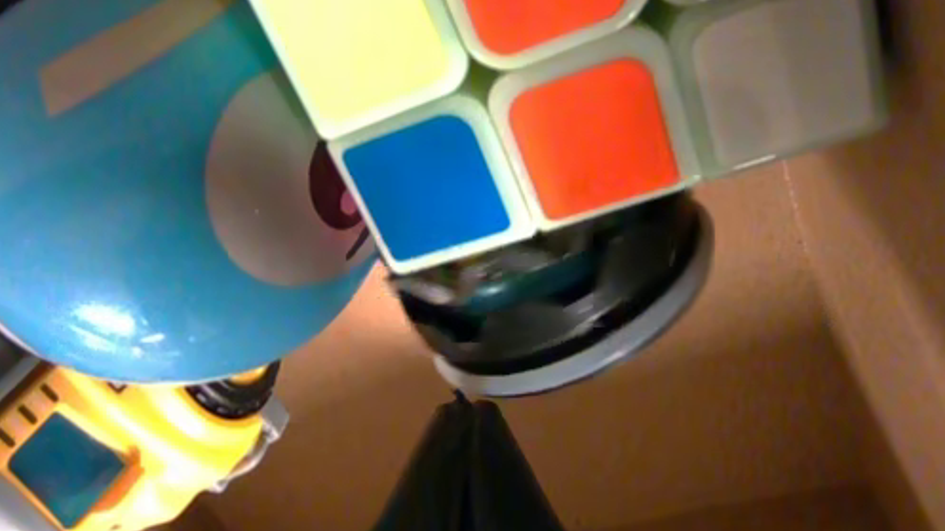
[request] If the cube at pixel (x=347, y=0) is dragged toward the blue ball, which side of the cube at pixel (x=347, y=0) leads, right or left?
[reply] left
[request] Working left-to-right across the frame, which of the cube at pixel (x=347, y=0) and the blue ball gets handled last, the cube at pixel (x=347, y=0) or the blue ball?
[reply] the cube
